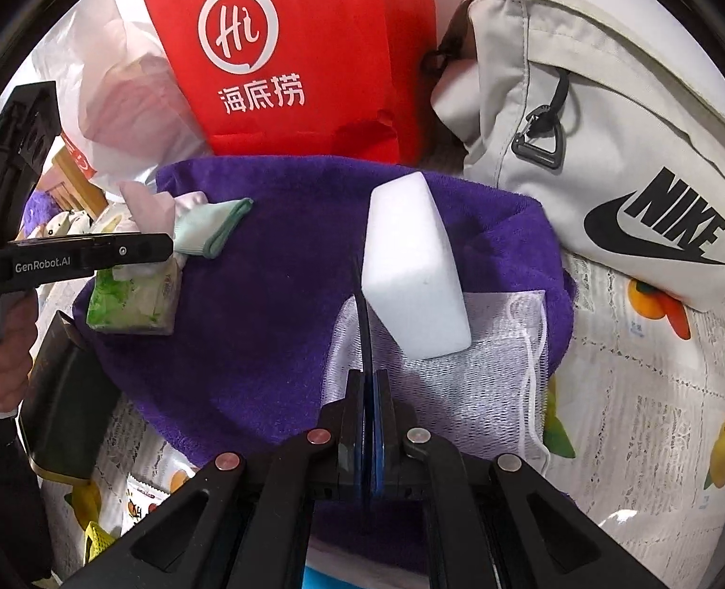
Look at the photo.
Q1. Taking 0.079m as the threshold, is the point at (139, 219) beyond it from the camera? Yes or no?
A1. Yes.

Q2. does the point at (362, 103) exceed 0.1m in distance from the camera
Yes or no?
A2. Yes.

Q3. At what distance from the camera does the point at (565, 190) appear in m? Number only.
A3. 0.139

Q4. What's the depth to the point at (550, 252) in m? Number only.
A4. 0.133

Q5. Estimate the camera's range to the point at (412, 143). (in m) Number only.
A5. 0.209

